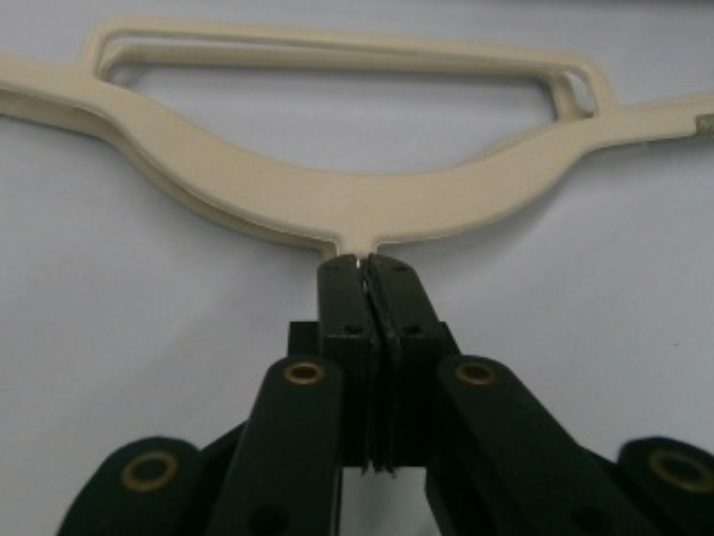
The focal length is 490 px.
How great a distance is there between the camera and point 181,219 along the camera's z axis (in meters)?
0.129

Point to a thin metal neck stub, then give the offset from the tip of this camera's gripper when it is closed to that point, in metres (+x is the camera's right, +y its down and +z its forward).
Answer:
(360, 253), offset (0.001, -0.011, -0.010)

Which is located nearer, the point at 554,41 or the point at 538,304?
the point at 538,304

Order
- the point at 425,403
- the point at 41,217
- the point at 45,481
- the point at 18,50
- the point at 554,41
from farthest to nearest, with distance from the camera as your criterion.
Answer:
1. the point at 554,41
2. the point at 18,50
3. the point at 41,217
4. the point at 45,481
5. the point at 425,403

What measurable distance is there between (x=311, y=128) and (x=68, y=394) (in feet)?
0.323

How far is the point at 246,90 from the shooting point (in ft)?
0.494

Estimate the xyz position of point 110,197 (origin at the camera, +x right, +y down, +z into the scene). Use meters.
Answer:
(-0.069, -0.020, 0.129)

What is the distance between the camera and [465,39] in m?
0.173

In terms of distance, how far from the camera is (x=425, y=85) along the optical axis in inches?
6.34

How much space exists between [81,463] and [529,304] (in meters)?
0.116

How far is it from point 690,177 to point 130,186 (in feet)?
0.555

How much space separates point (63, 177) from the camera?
129 millimetres

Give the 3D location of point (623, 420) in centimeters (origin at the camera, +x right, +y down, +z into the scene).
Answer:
(6.4, 3.7, 12.3)

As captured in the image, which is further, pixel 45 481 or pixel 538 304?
pixel 538 304

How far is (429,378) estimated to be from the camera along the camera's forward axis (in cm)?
7.7

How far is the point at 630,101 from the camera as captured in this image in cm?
17.0

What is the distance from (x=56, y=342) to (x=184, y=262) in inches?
1.42

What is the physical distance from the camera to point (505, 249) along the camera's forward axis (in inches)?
5.48
